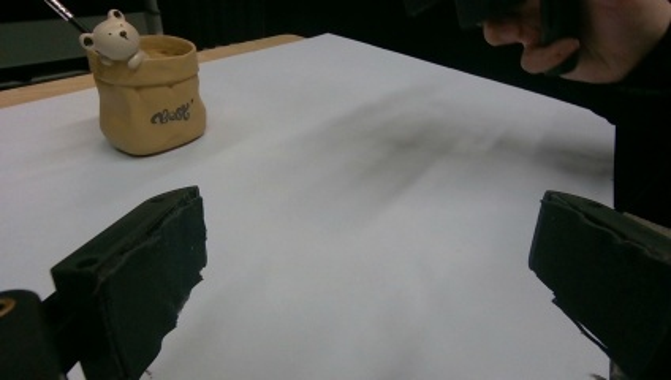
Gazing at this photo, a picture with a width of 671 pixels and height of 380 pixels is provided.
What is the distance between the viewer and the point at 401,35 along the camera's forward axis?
2.146 ft

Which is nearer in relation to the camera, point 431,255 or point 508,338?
point 508,338

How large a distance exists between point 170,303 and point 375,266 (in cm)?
15.9

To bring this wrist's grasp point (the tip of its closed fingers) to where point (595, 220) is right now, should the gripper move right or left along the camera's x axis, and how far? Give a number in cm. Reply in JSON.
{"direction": "right", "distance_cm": 4.7}

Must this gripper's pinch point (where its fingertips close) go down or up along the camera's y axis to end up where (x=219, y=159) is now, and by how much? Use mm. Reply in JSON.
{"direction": "up", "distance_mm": 34}

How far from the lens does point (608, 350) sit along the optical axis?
7.1 centimetres

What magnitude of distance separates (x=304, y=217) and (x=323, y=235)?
0.022 m

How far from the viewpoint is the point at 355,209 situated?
0.259 meters

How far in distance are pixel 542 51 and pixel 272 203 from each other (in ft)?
0.801

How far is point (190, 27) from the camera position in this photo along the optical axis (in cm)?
219.9

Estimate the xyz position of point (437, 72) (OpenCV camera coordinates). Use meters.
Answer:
(0.163, -0.189, 0.549)

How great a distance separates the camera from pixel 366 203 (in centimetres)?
26.7

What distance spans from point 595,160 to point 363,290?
0.326 metres

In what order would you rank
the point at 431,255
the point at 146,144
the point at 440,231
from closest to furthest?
the point at 431,255
the point at 440,231
the point at 146,144

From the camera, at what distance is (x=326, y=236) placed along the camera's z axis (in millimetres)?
234

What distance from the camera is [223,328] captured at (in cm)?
17.3

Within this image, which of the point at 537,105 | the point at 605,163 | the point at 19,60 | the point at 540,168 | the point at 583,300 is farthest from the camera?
the point at 19,60

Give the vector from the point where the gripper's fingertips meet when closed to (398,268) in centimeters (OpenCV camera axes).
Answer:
(3.0, 4.2, 10.5)

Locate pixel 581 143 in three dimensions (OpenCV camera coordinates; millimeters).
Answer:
(289, -55, 400)

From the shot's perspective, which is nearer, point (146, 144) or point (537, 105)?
point (146, 144)

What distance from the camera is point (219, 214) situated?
23.9 cm

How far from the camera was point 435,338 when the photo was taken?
182 millimetres

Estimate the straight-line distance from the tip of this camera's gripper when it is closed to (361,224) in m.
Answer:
0.136

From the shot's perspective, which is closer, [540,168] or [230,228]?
[230,228]

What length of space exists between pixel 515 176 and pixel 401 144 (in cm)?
11.1

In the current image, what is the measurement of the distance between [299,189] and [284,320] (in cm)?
11.5

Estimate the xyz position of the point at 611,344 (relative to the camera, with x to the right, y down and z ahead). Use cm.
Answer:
(5.7, 3.2, 7.0)
